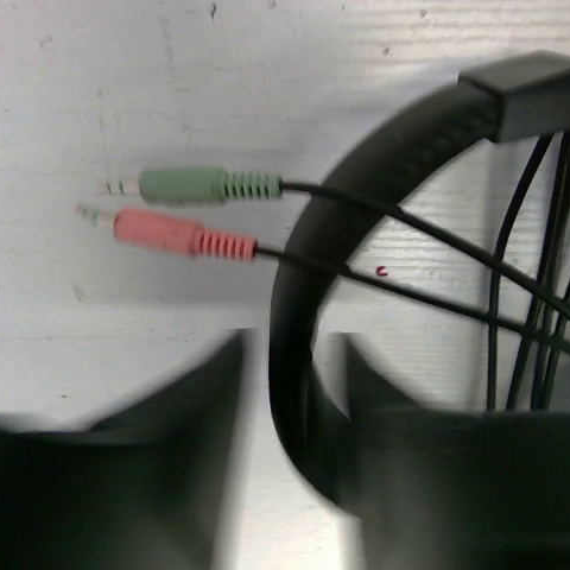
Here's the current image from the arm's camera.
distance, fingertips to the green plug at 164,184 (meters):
0.066
